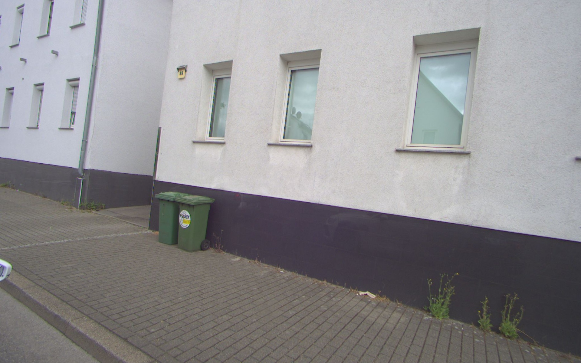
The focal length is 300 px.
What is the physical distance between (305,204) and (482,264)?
2394 millimetres

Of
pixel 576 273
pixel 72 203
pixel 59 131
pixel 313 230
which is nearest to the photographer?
pixel 576 273

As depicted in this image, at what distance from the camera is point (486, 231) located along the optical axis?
11.4 feet

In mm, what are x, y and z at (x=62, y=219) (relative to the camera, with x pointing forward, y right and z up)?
(6650, -5105, -647)

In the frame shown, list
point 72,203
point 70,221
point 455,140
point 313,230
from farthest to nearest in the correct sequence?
point 72,203 > point 70,221 > point 313,230 > point 455,140

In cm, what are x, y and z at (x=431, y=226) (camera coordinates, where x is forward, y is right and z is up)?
(375, 175, -45)

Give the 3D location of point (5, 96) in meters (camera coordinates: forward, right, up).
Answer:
(11.22, -10.75, 3.36)

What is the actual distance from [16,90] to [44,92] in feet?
7.50

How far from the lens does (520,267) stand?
130 inches

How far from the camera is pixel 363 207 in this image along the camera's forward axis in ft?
13.8

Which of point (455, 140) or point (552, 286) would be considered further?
point (455, 140)

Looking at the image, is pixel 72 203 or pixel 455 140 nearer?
pixel 455 140

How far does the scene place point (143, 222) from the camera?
726cm

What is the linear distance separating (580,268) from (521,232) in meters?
0.57

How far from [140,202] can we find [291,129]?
646 centimetres

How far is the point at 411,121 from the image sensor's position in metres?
4.22

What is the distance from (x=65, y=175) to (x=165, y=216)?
527 cm

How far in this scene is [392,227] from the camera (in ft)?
13.0

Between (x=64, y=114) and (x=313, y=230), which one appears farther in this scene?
(x=64, y=114)

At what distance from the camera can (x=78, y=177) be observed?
8.23 metres

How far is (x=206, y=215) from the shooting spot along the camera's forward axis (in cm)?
531

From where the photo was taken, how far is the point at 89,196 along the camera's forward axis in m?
8.07

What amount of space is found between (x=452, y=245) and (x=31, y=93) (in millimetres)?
12994
